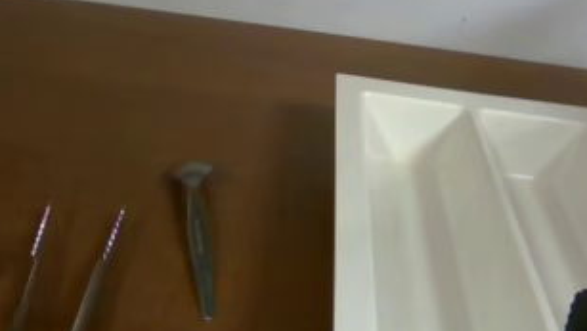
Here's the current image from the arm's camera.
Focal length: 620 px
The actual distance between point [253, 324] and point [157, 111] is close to 20.2 cm.
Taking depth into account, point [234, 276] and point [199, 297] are 2.4 cm apart.
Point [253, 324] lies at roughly 30.8 cm from the camera.
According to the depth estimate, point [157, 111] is 45.2 cm from the camera.
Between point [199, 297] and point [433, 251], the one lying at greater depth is point [433, 251].
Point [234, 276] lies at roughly 33.2 cm from the camera.
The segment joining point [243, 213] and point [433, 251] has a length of 11.3 cm.
